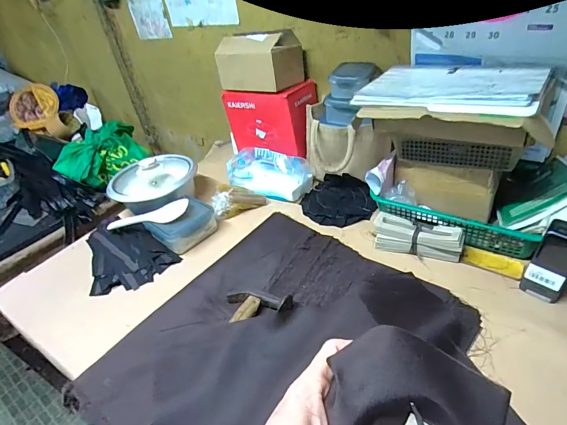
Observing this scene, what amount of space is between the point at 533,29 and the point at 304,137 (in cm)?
53.4

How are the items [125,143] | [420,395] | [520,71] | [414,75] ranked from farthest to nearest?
1. [125,143]
2. [414,75]
3. [520,71]
4. [420,395]

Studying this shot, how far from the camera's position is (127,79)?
4.636 ft

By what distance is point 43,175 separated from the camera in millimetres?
1132

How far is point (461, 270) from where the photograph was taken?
0.60 m

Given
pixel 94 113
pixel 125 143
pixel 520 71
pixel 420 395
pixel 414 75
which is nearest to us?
pixel 420 395

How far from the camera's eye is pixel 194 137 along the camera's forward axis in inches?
55.67

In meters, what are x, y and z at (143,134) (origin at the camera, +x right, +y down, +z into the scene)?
(-0.608, -0.339, 1.517)

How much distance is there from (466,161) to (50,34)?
1.90m

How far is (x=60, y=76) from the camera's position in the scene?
1792 mm

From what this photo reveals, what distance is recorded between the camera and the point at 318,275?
0.62 metres

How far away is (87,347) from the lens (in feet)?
2.17

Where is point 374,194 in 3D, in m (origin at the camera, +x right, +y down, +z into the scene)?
(0.196, -0.037, 0.706)

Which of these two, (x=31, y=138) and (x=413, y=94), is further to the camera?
(x=31, y=138)

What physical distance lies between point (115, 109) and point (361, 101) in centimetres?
134.4

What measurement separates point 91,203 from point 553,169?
1230 mm

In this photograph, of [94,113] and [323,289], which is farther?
[94,113]

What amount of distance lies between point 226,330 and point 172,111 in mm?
1100

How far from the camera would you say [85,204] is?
107.7cm

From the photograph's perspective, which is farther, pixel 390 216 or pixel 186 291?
pixel 390 216

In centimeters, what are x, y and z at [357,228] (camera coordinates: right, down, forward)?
(17.0, 3.6, 75.4)

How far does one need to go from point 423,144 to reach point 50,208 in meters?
1.04

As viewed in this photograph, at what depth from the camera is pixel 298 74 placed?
0.88 metres
